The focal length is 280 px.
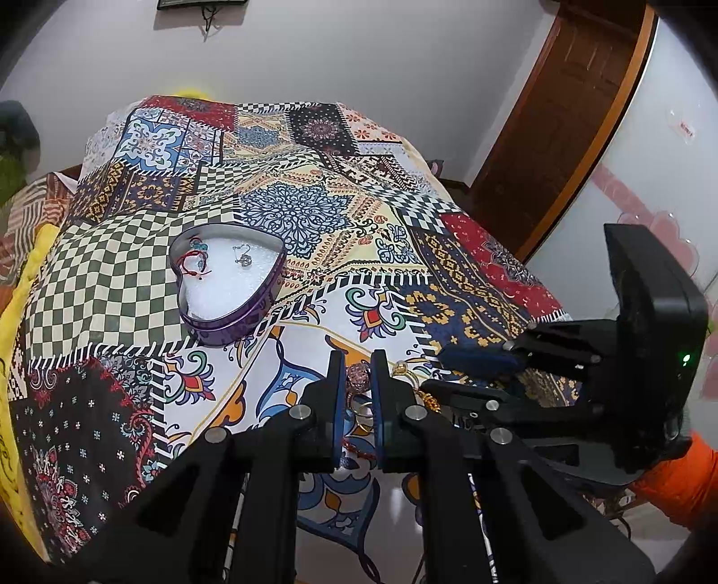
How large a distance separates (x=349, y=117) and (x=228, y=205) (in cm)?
53.1

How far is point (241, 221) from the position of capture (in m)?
0.26

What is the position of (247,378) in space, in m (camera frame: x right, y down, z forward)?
(-0.076, 0.060, 0.169)

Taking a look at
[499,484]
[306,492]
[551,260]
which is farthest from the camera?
[551,260]

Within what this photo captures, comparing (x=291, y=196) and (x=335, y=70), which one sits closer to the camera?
(x=291, y=196)

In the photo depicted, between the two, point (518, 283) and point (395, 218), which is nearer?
point (395, 218)

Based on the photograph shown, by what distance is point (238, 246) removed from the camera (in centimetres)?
21.9

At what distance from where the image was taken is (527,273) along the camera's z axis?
0.34 m

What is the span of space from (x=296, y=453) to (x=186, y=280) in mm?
179

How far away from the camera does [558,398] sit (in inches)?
7.83

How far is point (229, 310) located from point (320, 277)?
7.8 centimetres

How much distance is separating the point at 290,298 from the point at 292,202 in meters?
0.13

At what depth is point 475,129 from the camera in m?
1.69

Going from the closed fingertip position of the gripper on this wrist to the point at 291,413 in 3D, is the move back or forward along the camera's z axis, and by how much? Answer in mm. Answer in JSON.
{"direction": "back", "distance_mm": 53}

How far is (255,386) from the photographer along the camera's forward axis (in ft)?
0.53

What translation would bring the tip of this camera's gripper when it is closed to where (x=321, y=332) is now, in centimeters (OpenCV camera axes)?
(-2.4, -0.7, 4.6)

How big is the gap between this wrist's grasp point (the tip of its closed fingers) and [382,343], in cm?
5.4

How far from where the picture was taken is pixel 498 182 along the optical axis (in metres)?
1.79

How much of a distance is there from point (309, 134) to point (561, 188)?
1.61m

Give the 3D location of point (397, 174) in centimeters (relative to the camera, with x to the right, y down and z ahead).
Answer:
(8.4, -25.6, 57.5)

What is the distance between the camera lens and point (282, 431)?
0.07m

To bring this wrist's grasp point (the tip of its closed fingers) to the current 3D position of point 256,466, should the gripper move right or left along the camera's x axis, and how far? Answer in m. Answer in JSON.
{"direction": "left", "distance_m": 0.026}

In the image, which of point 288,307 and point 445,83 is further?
point 445,83

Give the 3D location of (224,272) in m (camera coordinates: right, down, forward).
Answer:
(-0.107, -0.014, 0.200)

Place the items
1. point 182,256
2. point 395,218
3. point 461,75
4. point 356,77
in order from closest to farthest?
point 182,256 < point 395,218 < point 356,77 < point 461,75

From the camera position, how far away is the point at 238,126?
0.52 m

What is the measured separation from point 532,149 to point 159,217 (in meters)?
2.08
